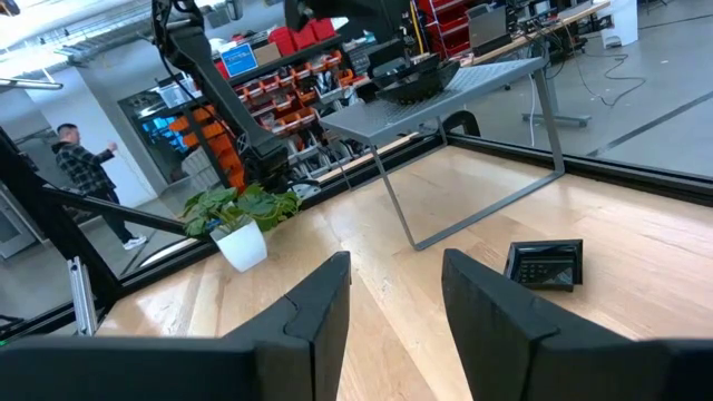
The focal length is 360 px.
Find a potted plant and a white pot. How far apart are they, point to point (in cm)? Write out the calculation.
Potted plant: pixel (226, 215), depth: about 55.5 cm
White pot: pixel (243, 248), depth: about 56.4 cm
Difference in the image plane: about 5.7 cm
Depth difference = 56.4 - 55.5 = 0.9 cm
Distance = sqrt(difference in the image plane^2 + depth difference^2) = sqrt(5.7^2 + 0.9^2) = 5.8 cm
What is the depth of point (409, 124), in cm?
40.0
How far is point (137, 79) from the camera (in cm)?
451.9
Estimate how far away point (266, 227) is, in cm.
70.0
